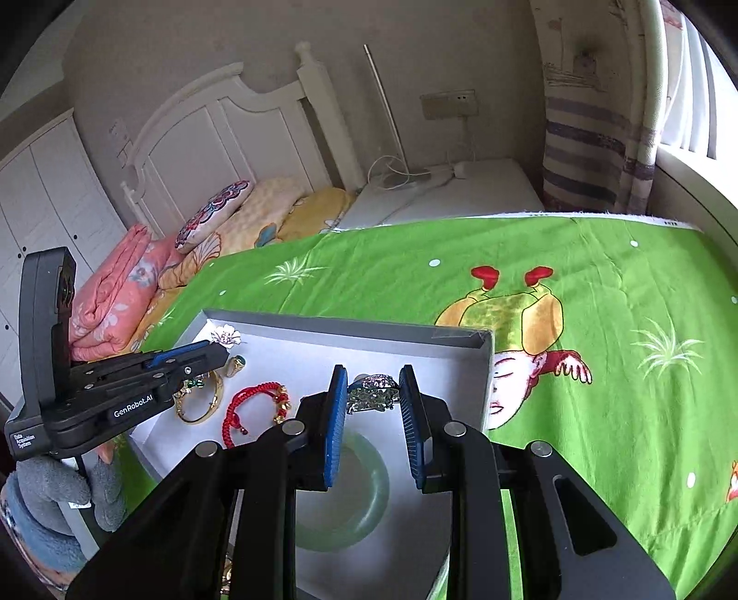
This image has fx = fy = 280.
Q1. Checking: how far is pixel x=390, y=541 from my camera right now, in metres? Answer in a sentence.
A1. From the viewpoint of this photo, pixel x=390, y=541 is 0.110 metres away.

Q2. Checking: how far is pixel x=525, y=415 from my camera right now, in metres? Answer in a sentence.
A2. From the viewpoint of this photo, pixel x=525, y=415 is 0.139 metres away.

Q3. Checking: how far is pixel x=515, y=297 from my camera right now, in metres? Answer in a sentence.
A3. From the viewpoint of this photo, pixel x=515, y=297 is 0.201 metres away.

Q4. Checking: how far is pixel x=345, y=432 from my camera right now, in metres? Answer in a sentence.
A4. From the viewpoint of this photo, pixel x=345, y=432 is 0.148 metres away.

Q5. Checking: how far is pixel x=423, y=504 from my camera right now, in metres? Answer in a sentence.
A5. From the viewpoint of this photo, pixel x=423, y=504 is 0.121 metres away.

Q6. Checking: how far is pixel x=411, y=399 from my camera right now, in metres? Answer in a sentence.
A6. From the viewpoint of this photo, pixel x=411, y=399 is 0.095 metres away.

